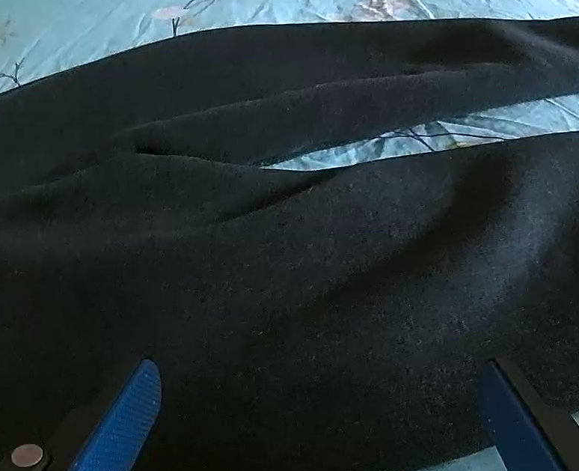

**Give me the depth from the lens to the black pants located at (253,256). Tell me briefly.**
Looks like 0.191 m.

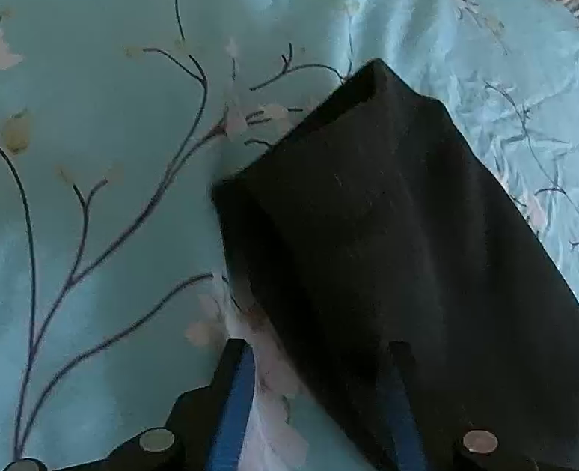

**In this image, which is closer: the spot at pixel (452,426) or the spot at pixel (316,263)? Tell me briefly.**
The spot at pixel (452,426) is in front.

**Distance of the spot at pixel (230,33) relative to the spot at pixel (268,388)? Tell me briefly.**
They're about 0.175 m apart.

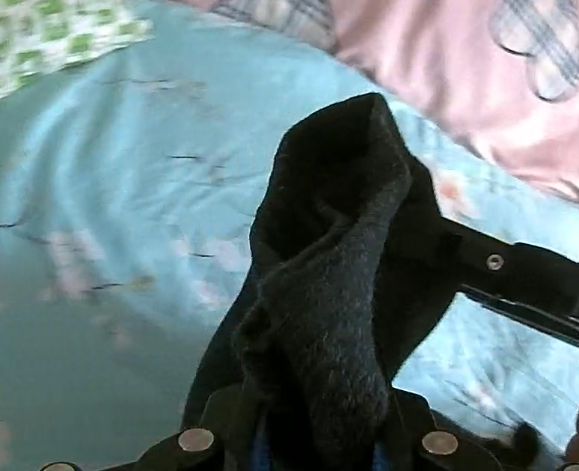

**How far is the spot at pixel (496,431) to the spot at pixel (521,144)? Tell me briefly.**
0.526 m or so.

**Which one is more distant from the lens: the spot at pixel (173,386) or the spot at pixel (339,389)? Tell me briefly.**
the spot at pixel (173,386)

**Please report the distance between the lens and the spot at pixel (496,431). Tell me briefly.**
Around 0.347 m.

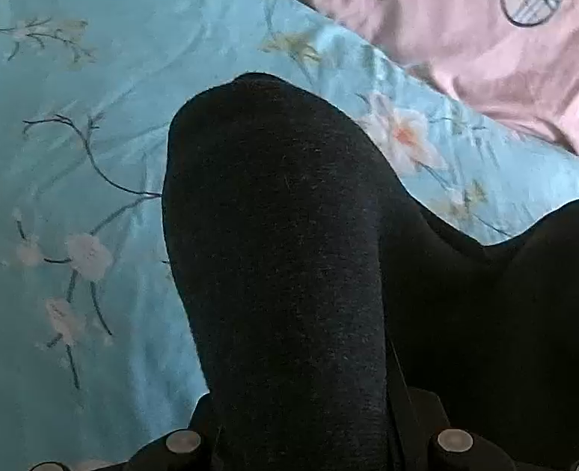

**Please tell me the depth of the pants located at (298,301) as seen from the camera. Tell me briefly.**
I'd say 0.084 m.

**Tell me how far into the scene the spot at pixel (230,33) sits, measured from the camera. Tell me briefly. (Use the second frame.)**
It's 0.224 m away.

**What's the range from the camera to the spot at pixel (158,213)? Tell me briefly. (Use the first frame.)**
It's roughly 0.211 m from the lens.

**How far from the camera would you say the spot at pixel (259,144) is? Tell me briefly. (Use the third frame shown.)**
About 0.491 m.

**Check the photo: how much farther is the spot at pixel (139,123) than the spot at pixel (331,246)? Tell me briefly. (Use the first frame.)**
by 0.059 m

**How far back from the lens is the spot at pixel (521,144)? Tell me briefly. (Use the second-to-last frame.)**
0.699 m or so.

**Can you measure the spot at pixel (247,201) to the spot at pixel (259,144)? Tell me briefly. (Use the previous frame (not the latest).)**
Somewhere around 0.092 m.

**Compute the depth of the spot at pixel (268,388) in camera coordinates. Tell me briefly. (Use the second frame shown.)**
Looks like 0.155 m.

